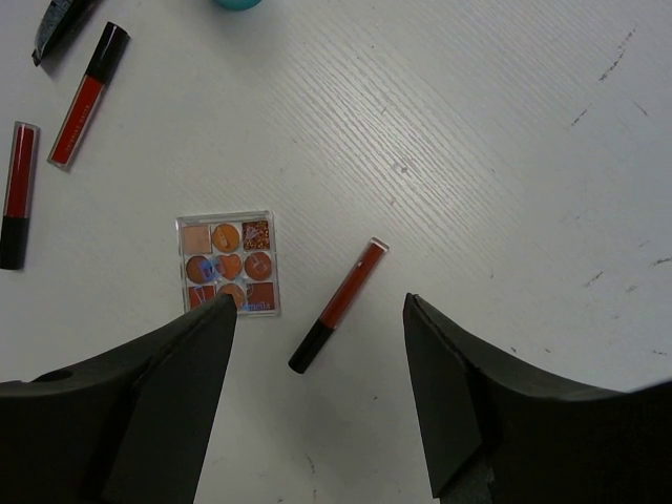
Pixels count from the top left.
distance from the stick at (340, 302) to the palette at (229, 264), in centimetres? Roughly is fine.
8

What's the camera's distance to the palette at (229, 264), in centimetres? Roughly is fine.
28

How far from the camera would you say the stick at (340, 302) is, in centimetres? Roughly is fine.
27

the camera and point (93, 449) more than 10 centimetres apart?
no

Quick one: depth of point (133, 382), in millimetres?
77

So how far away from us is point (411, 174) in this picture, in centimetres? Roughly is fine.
27

